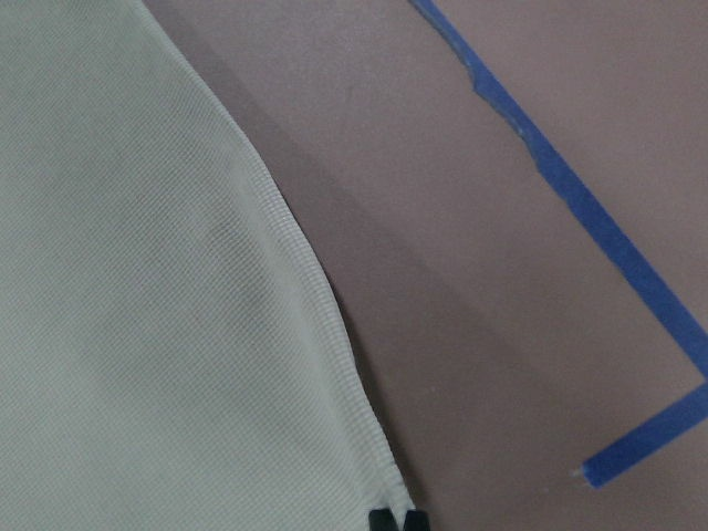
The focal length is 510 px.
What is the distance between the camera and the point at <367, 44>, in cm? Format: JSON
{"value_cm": 21.6}
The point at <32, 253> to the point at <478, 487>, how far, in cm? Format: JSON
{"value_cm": 22.0}
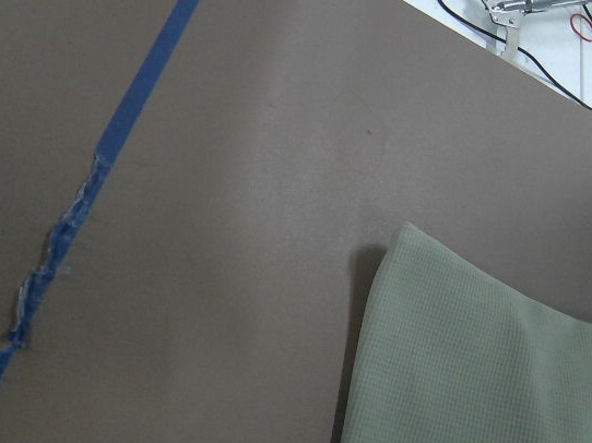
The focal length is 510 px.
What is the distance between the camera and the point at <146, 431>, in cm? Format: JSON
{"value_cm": 19.6}
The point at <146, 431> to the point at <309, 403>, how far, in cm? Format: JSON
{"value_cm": 7.0}
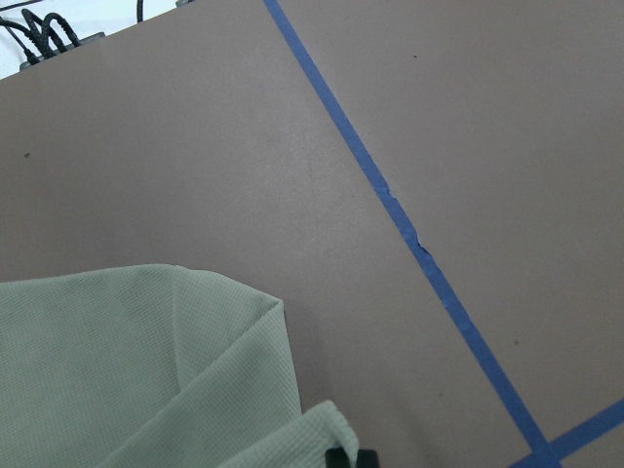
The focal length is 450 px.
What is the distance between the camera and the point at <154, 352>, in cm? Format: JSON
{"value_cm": 26.6}
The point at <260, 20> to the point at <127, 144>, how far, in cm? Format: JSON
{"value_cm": 14.6}
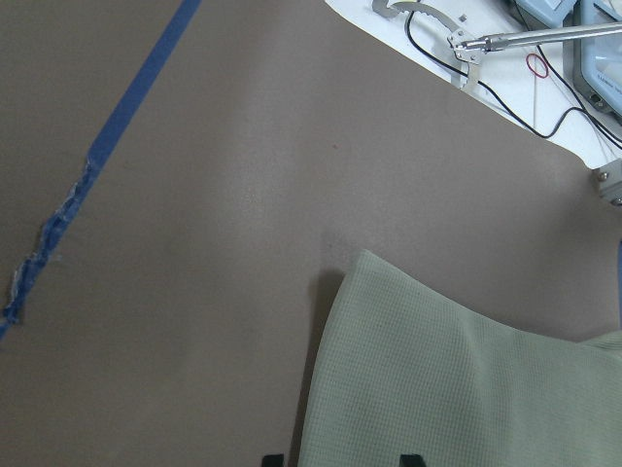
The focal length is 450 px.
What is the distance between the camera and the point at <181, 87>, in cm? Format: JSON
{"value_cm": 26.6}
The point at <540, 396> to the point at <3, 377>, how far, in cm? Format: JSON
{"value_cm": 30.5}
